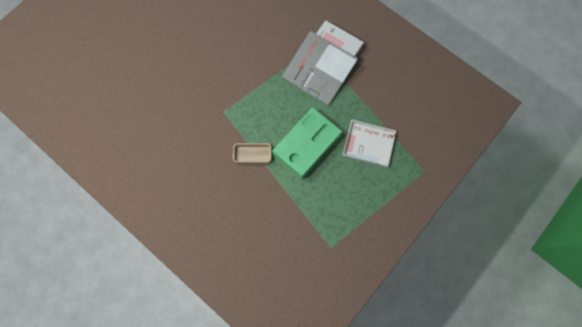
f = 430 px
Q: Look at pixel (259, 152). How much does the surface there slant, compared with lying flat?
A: ~0°
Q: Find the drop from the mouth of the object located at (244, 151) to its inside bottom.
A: ~1.7 cm
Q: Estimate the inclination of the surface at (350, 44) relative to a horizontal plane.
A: ~0°
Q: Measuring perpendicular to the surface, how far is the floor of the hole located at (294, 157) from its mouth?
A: ~1.5 cm
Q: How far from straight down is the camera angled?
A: ~15°
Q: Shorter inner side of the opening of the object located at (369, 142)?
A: ~8.6 cm
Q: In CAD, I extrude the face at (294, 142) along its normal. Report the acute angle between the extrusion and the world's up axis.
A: ~0°
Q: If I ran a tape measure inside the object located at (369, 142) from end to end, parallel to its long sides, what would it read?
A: ~10.5 cm
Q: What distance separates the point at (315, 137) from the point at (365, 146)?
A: ~12.5 cm
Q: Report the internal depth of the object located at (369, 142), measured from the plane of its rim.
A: ~1.2 cm
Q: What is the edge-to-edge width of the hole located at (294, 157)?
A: ~2.4 cm
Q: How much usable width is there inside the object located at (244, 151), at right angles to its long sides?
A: ~4.1 cm
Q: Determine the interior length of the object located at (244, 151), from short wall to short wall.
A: ~8.4 cm
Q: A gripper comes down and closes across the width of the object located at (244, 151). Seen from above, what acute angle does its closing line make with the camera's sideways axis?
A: ~89°
